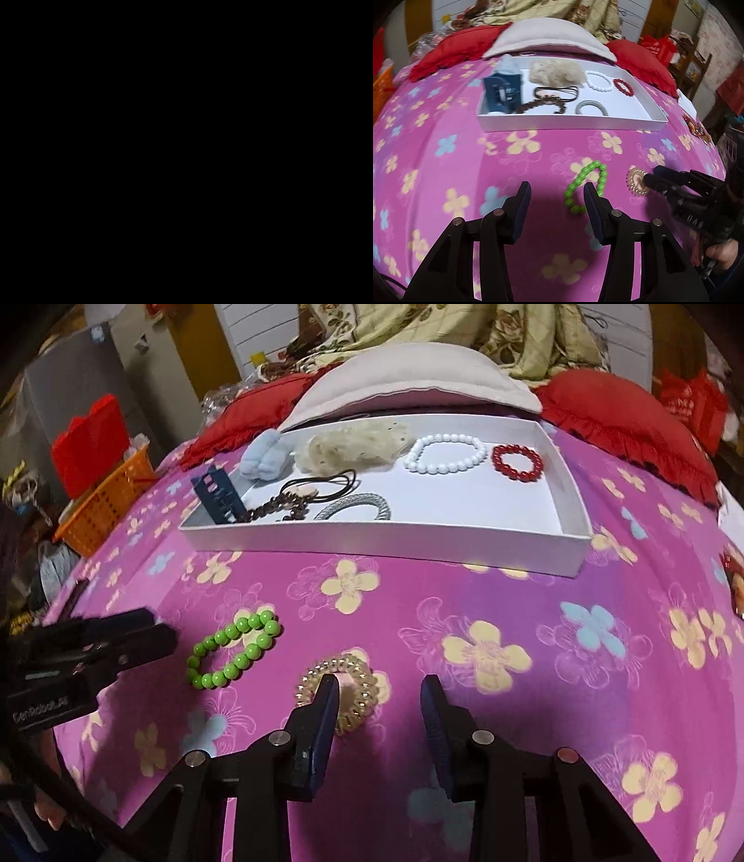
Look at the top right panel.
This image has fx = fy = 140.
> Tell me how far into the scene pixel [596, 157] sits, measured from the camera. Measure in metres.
0.186
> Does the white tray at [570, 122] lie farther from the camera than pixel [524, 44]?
Nope
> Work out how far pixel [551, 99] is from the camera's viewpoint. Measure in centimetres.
22.3
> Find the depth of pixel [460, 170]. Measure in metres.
0.146
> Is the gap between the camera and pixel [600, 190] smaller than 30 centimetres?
Yep
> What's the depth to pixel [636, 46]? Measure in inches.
16.3
